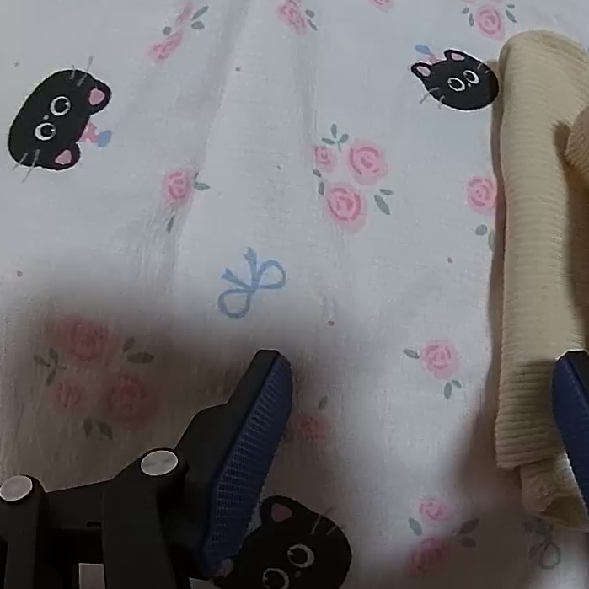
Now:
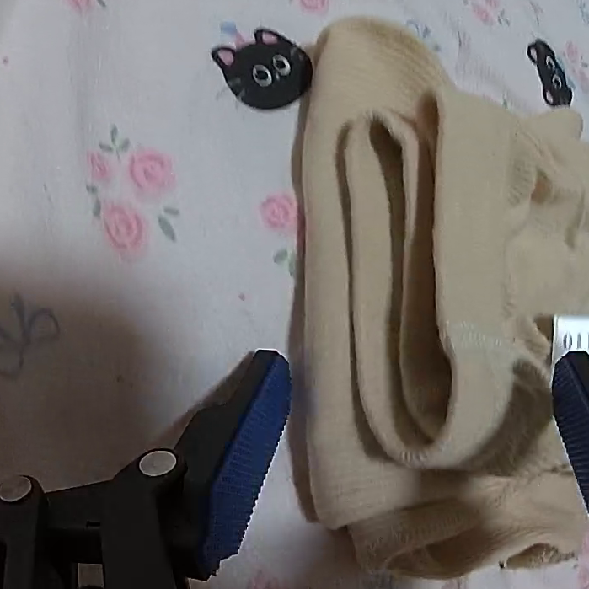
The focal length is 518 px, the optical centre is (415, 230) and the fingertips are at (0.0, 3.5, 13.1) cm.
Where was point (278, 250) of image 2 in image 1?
[479, 225]
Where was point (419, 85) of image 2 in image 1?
out of view
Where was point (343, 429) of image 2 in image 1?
[530, 377]
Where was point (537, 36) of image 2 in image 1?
out of view
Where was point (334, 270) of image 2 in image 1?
[529, 242]
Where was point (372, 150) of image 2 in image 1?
[556, 145]
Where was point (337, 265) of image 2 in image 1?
[532, 238]
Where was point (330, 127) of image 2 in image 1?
[524, 125]
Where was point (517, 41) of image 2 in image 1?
out of view
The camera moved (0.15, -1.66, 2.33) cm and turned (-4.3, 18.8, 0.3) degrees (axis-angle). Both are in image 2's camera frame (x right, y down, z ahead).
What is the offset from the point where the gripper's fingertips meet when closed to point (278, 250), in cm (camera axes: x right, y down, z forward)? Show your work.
Match in image 1: (479, 225)
Lens distortion: small
Corrected for the turn = (479, 225) rotated by (4.3, -18.8, -0.3) degrees = (307, 185)
Parallax in y = 185 − 250 = -65 px
Pixels from centre = 185 − 230 = -45 px
Depth = (focal length × move down − pixels from centre × move ahead) ÷ parallax = (518 × (-1.66) − (-45) × 2.33) ÷ (-65) = (-859.88 − (-104.85)) ÷ (-65) = -755.03 ÷ (-65) = 11.6 cm
Right of the camera = (x − centre x) × depth ÷ focal length = (278 − 415) × 11.6 ÷ 518 = -3.1 cm
Down from the camera = (y − centre y) × depth ÷ focal length = (250 − 230) × 11.6 ÷ 518 = 0.4 cm
From the fingertips = (right, down, depth) − fingertips = (-3.1, 0.4, 11.6) − (0.0, 3.5, 13.1) = (-3.1, -3.1, -1.5) cm
Is that point where the fingertips would close? no
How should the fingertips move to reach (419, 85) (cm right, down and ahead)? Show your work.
Match in image 1: out of view, so can't triangulate
Depth by eye ≈ 14.8 cm
Right of the camera ≈ 0.1 cm
Down from the camera ≈ -4.3 cm
From the fingertips = (right, down, depth) − fingertips = (0.1, -4.3, 14.8) − (0.0, 3.5, 13.1) = (0.1, -7.8, 1.7) cm
Is that point where the fingertips would close? no
